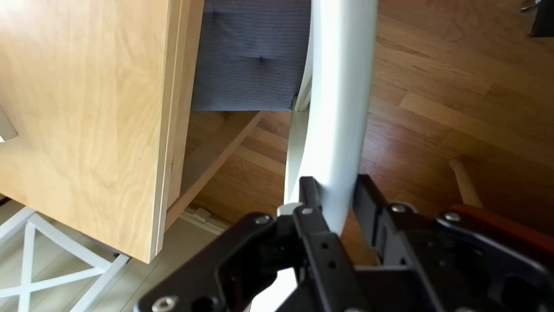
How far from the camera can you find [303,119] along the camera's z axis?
0.51 meters

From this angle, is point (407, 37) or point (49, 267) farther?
point (49, 267)

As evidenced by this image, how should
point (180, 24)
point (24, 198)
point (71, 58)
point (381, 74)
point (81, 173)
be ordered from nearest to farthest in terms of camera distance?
point (180, 24) < point (71, 58) < point (81, 173) < point (24, 198) < point (381, 74)

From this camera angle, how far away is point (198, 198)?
159.9 cm

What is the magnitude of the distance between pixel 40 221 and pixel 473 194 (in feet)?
4.59

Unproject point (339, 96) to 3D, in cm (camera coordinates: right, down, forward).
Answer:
(2.6, -2.7, 13.8)

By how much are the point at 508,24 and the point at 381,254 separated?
1.01 meters

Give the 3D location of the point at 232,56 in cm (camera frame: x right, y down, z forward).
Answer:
(-8.9, -19.4, 60.8)

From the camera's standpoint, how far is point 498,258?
0.10 metres

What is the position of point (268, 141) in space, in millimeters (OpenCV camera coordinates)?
(-46, -68, 1312)

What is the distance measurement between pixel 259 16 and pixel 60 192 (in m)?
0.45

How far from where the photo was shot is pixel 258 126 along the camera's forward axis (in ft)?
4.24

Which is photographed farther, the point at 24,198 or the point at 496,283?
the point at 24,198

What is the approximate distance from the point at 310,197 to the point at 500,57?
102.2 centimetres

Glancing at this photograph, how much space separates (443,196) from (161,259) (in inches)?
45.77

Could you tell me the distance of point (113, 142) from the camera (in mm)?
426

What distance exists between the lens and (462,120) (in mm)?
1017

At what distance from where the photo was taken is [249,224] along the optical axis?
117 millimetres

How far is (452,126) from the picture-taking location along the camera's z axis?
1036mm

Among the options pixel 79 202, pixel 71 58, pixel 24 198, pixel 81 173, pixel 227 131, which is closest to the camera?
pixel 71 58

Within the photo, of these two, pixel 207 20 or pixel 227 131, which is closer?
pixel 207 20

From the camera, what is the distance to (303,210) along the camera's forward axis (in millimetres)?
128

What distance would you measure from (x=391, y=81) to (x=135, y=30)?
0.88 m
